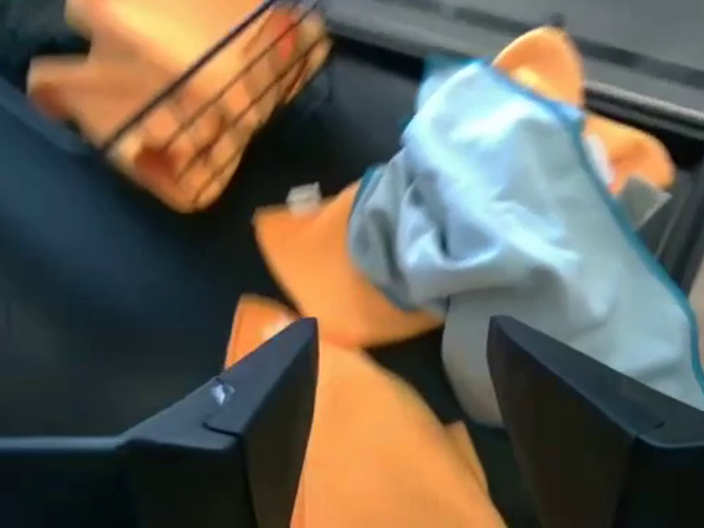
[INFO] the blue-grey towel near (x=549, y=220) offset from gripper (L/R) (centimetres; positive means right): +8.5
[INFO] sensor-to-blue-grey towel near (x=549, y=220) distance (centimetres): 25.7
